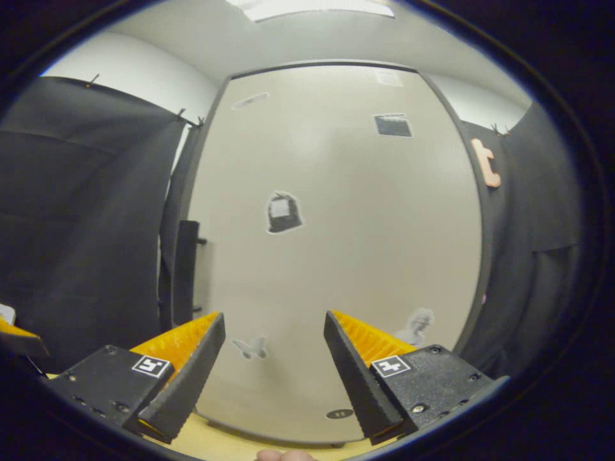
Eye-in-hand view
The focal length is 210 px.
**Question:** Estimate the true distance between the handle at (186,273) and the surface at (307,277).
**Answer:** The segment joining the handle at (186,273) and the surface at (307,277) has a length of 13.6 centimeters.

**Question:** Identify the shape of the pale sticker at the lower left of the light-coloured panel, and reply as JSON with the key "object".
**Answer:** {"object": "butterfly"}

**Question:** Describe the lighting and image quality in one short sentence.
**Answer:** The scene is evenly lit from above, with strong fisheye distortion and dark, vignetted corners.

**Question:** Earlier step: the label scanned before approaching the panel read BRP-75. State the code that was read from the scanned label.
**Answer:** It read BRP-75.

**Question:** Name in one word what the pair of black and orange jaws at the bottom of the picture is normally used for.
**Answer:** Gripping

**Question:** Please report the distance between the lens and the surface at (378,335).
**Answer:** From the lens, the surface at (378,335) is about 10.3 centimeters away.

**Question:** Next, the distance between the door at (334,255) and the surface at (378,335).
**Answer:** The vector from the door at (334,255) to the surface at (378,335) has a length of 11.8 centimeters.

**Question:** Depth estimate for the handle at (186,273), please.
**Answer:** The estimated depth of the handle at (186,273) from the camera is 19.6 centimeters.

